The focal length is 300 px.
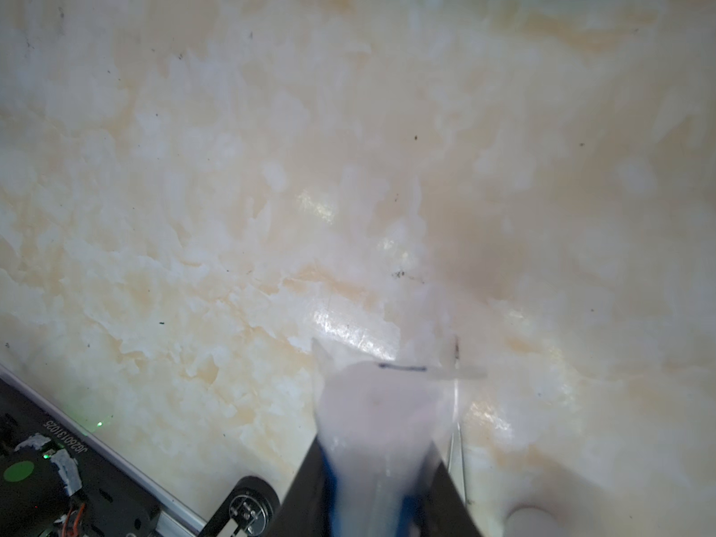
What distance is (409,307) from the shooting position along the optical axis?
0.534 ft

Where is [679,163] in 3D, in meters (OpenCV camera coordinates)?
(0.133, -0.041, 0.119)

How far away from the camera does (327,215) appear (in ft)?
0.55

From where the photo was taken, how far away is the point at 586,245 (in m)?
0.13

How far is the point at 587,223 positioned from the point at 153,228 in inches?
9.90

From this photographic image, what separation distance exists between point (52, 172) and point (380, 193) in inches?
9.56

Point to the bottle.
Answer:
(378, 414)

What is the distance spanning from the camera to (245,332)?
19.7 cm

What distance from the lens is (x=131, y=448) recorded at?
0.818 feet

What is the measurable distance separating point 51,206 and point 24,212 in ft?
0.10

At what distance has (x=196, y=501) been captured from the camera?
0.779ft

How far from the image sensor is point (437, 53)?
139 mm

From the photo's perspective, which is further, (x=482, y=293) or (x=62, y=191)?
(x=62, y=191)

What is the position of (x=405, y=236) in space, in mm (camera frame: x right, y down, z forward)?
(25, -16, 157)

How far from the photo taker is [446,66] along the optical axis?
0.14m

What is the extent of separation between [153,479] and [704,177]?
1.265 feet

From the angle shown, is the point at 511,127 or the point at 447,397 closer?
the point at 511,127

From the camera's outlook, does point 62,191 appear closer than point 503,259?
No
